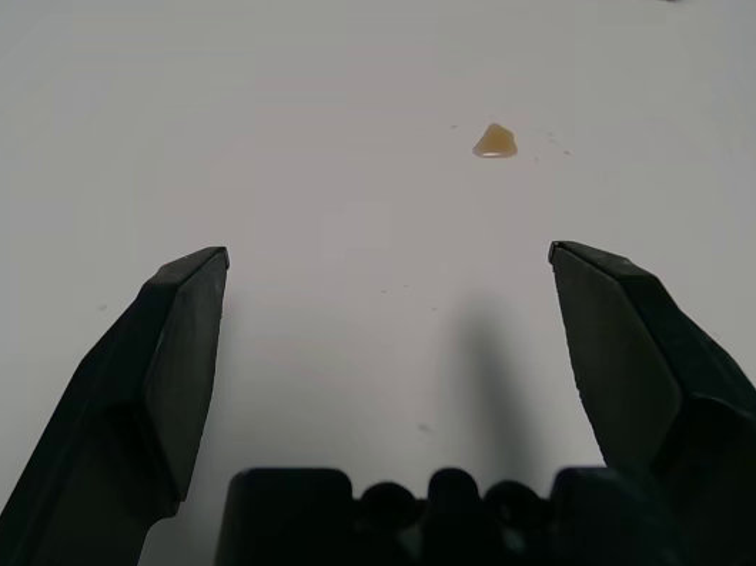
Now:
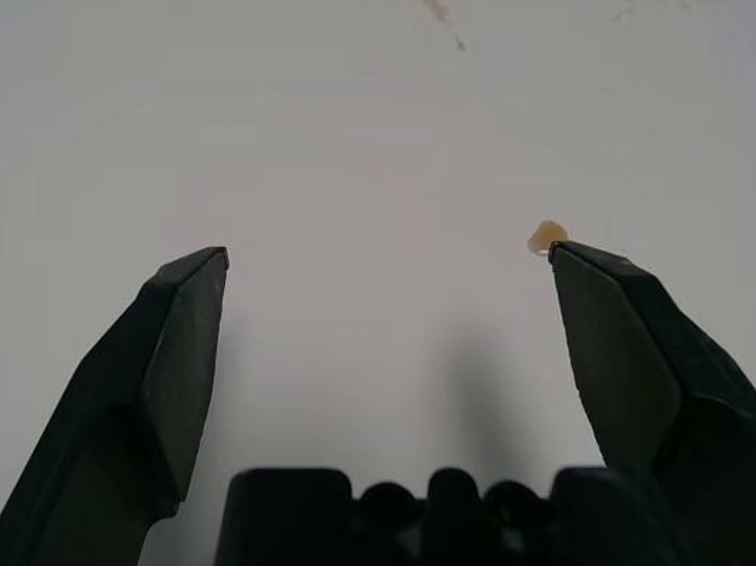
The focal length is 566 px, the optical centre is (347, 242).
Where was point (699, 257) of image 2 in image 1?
[623, 151]
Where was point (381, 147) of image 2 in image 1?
[304, 63]
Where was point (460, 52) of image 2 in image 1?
out of view
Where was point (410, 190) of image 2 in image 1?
[335, 104]
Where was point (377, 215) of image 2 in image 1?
[301, 131]
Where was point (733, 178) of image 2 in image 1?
[658, 73]
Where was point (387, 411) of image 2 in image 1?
[316, 320]
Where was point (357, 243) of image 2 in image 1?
[281, 160]
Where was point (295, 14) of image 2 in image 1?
out of view
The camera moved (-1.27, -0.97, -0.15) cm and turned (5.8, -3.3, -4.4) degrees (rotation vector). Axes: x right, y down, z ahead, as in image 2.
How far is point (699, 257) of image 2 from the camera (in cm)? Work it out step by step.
Same point in image 1: (623, 151)
Lens distortion: small
Without the rotation = (623, 151) rotated by (-5.8, 3.3, 4.4) degrees = (666, 230)
Disparity in x = 666 - 699 = -33 px
Pixels from centre = 666 - 347 = 319 px
Depth = (focal length * move right - pixels from centre * move ahead) / disparity = (566 * (-1.27) - 319 * (-0.15)) / (-33) = (-718.82 - (-47.85)) / (-33) = -670.97 / (-33) = 20.3 cm
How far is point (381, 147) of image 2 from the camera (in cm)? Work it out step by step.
Same point in image 1: (304, 63)
Lens distortion: small
Without the rotation = (304, 63) rotated by (-5.8, 3.3, 4.4) degrees = (349, 123)
Disparity in x = 349 - 381 = -32 px
Pixels from centre = 349 - 347 = 2 px
Depth = (focal length * move right - pixels from centre * move ahead) / disparity = (566 * (-1.27) - 2 * (-0.15)) / (-32) = (-718.82 - (-0.3)) / (-32) = -718.52 / (-32) = 22.5 cm
